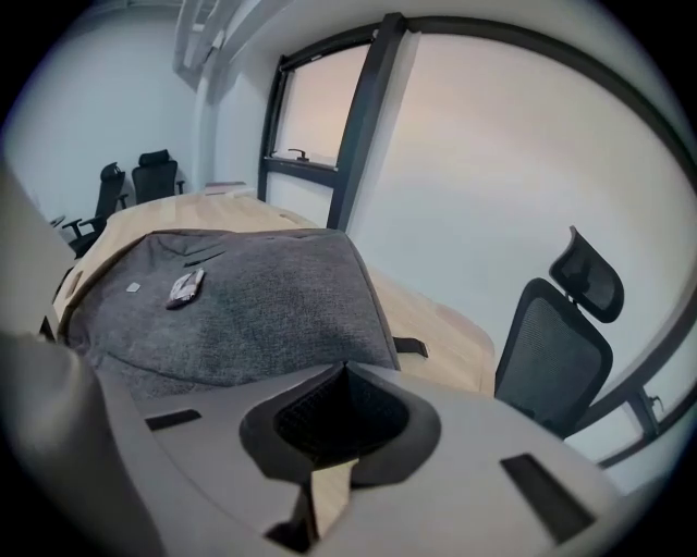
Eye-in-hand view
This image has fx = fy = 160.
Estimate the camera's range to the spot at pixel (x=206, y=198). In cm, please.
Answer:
57.6
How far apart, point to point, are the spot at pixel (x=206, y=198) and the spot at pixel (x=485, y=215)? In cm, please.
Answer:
113.8
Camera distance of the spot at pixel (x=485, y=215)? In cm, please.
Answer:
43.6
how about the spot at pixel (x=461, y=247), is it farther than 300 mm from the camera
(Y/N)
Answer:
Y
